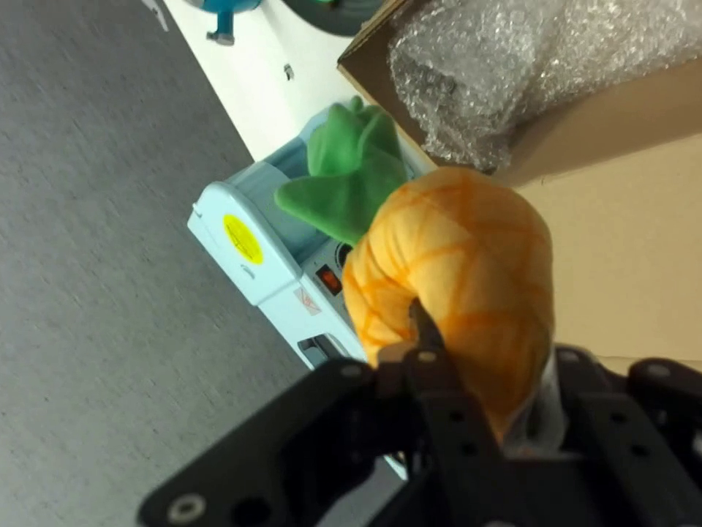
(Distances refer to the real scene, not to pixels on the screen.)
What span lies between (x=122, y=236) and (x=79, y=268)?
111 mm

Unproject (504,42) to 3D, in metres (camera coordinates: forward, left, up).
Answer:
(0.396, -0.114, 0.164)

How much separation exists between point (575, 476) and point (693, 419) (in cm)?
3.7

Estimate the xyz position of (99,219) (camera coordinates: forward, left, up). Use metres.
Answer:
(1.171, 0.542, 0.095)

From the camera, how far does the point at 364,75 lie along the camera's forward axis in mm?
432

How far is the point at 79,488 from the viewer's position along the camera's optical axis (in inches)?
45.49

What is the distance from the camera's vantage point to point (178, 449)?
1.255 m

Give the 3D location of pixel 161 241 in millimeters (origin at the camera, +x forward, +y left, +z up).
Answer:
(1235, 432, 49)

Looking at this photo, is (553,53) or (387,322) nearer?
(387,322)

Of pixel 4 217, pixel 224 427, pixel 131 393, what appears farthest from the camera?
pixel 224 427

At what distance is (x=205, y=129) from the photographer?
4.249ft

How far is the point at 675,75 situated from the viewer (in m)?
0.386

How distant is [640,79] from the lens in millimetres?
406

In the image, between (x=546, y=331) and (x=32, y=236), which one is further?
(x=32, y=236)

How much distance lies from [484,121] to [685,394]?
1.170ft

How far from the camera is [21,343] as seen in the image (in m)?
1.099

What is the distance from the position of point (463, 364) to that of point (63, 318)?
1186 mm

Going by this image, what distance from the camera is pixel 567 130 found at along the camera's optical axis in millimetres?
425

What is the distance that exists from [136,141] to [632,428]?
1.274 meters

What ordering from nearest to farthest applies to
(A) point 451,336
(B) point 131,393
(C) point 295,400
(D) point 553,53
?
(C) point 295,400
(A) point 451,336
(D) point 553,53
(B) point 131,393

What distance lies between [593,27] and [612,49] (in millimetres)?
22

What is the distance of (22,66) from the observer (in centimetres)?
111.2

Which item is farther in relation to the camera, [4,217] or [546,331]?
[4,217]
